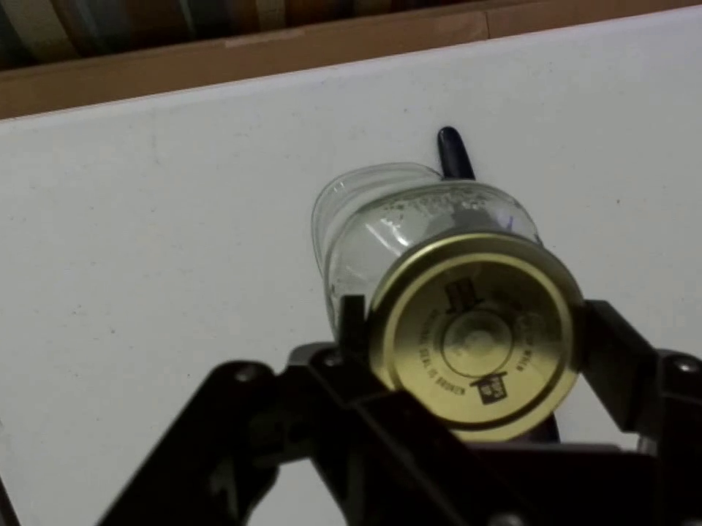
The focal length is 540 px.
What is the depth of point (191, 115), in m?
0.297
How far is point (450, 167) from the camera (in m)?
0.313
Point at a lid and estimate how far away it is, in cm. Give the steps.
Position in the image: (476, 302)
Opposite edges: (393, 266), (569, 390)
Span in the image = √((569 - 393)² + (390 - 266)²) = 215 px
Actual span ≈ 6.3 cm
Distance from the camera = focal length · actual span / span in the image = 540 · 6.3 / 215 = 15.8 cm
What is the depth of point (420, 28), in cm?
33.2
